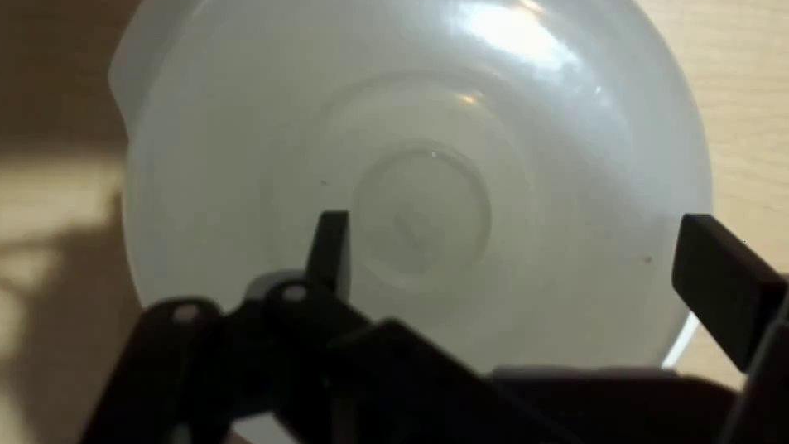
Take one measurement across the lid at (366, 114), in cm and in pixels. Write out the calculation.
Physical size ≈ 16.8 cm
Endpoints: (160, 73), (709, 183)
Size in the image = sqrt((709 - 160)^2 + (183 - 73)^2) = 560 px
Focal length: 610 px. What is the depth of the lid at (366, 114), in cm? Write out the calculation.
Depth = focal length * physical size / size in the image = 610 * 16.8 / 560 = 18.3 cm
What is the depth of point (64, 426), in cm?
31.8
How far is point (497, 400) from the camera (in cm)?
7.9
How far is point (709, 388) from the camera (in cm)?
9.3
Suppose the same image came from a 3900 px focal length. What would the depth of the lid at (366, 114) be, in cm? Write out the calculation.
Depth = focal length * physical size / size in the image = 3900 * 16.8 / 560 = 117.0 cm
